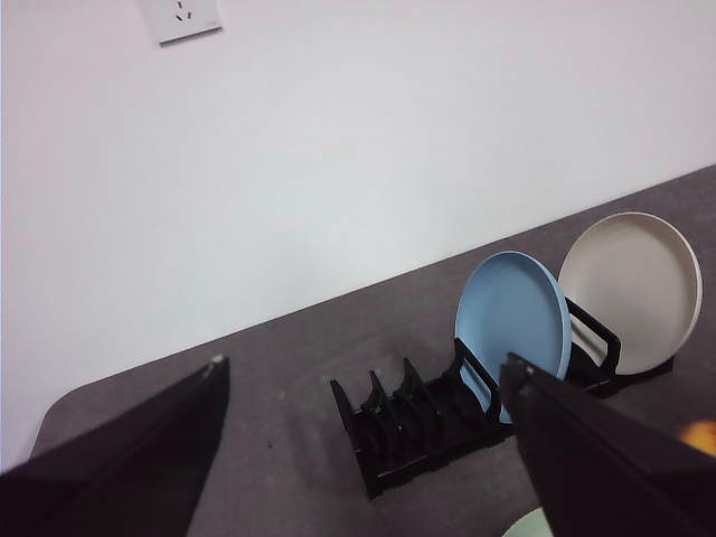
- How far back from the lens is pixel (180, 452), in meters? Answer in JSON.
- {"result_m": 0.102}
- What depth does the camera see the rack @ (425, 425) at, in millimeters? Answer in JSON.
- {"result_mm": 614}
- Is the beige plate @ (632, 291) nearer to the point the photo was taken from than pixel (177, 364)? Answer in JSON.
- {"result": true}
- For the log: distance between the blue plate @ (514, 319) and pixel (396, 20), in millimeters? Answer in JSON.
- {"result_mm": 466}
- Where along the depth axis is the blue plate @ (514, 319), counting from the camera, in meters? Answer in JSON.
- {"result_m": 0.619}
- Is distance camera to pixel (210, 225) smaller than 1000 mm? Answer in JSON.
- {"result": true}
